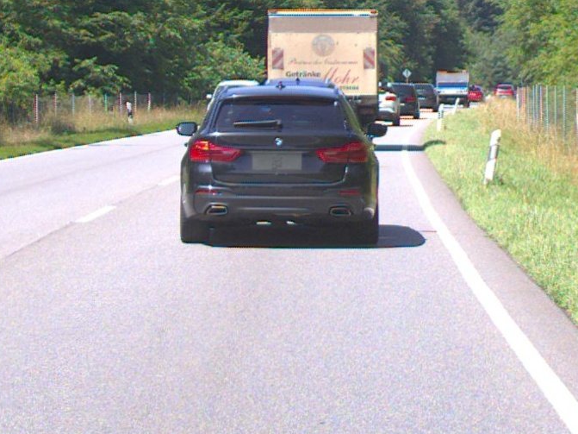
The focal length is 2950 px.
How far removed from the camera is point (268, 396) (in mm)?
14305

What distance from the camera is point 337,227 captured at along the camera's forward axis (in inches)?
1058

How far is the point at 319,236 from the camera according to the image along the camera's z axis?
94.9 feet

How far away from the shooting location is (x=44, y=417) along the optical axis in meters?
13.3

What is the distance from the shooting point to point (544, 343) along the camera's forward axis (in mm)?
17199
